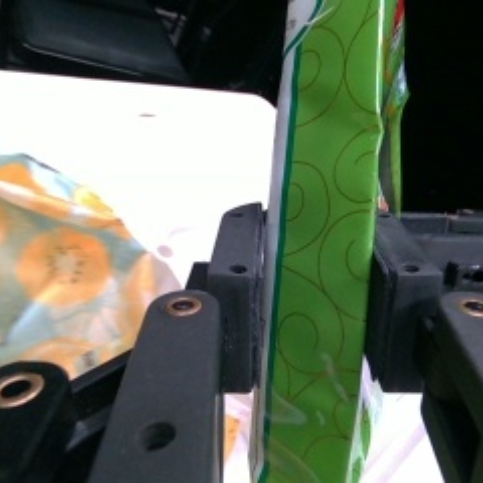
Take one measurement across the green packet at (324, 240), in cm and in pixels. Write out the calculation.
Actual size ≈ 2.1 cm
Edges: (268, 235), (370, 244)
Apparent size = √((370 - 268)² + (244 - 235)²) = 102 px
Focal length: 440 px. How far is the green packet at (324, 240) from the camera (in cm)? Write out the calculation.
Distance = focal length · actual size / apparent size = 440 · 2.1 / 102 = 9.1 cm
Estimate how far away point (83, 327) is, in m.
0.207
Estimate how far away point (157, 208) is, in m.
0.368
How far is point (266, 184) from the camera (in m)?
0.479
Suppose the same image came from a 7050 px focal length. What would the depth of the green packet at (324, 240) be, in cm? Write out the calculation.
Distance = focal length · actual size / apparent size = 7050 · 2.1 / 102 = 145.1 cm
